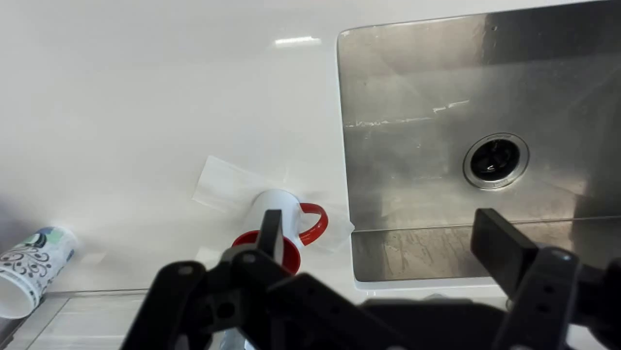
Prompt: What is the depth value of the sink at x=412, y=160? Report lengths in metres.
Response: 0.673 metres

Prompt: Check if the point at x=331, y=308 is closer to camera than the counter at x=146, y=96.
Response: Yes

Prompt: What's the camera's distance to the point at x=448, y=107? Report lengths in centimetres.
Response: 62.1 centimetres

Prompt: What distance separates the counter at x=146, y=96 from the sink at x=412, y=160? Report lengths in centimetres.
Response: 46.2 centimetres

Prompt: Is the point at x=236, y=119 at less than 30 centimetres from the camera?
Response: No

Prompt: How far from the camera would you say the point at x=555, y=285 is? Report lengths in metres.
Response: 0.094 metres

